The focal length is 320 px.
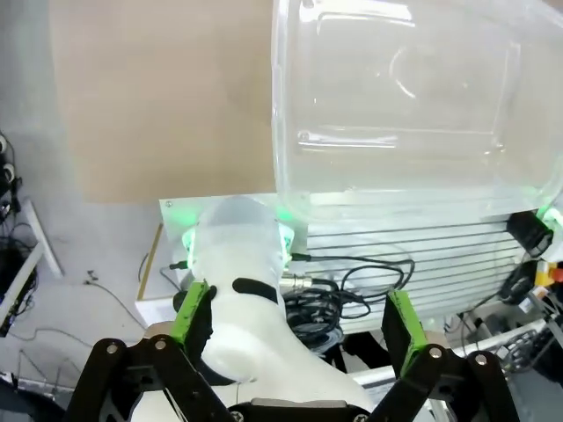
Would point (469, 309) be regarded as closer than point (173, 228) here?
No

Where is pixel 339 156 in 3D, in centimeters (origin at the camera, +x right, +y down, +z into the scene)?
(6.2, -6.3, 33.0)

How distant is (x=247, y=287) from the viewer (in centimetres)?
35.7

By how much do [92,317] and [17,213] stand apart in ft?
2.570

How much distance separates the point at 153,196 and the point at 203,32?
7.08 inches

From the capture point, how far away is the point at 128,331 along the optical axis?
1710 millimetres

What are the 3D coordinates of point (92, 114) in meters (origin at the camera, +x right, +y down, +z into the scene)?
(-0.190, -0.102, 0.272)

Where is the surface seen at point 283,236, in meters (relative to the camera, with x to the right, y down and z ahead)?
(0.004, 0.033, 0.513)

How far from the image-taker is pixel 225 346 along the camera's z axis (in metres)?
0.300

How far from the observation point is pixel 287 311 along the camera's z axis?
634mm

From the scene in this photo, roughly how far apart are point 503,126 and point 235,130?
331 mm

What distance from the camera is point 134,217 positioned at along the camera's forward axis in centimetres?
131.5

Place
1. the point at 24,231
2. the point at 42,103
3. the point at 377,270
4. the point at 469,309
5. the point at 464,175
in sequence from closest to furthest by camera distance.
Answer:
1. the point at 464,175
2. the point at 377,270
3. the point at 469,309
4. the point at 42,103
5. the point at 24,231

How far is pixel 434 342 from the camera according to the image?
0.098 meters

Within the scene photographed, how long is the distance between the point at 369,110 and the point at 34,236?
5.542 feet

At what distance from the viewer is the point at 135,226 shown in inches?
52.73

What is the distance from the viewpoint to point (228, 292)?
0.347 metres

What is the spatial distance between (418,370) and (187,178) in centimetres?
29.2

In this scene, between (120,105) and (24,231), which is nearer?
(120,105)

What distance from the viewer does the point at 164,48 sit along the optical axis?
25.0 centimetres

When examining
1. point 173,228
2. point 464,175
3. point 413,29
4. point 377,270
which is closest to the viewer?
point 413,29

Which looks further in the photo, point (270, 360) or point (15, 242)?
point (15, 242)

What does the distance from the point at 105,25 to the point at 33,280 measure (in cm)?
167.0
